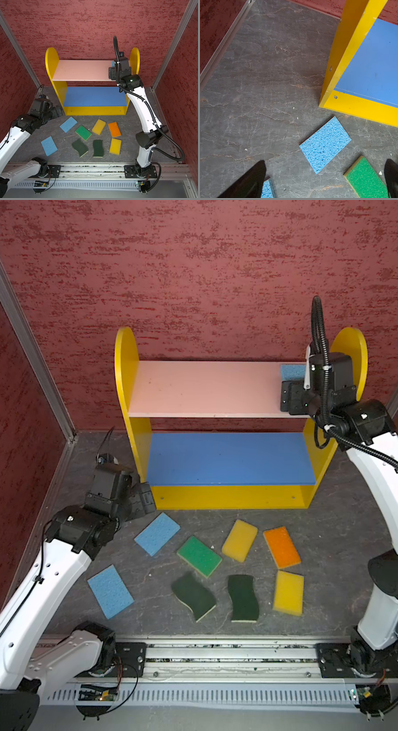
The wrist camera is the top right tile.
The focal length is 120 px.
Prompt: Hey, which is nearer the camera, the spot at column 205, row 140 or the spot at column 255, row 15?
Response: spot at column 205, row 140

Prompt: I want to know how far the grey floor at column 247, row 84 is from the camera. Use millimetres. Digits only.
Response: 374

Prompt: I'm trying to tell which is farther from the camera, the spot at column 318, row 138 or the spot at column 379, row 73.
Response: spot at column 318, row 138

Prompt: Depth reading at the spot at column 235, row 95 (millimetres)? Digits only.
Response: 365

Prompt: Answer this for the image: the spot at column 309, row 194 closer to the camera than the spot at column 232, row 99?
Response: yes

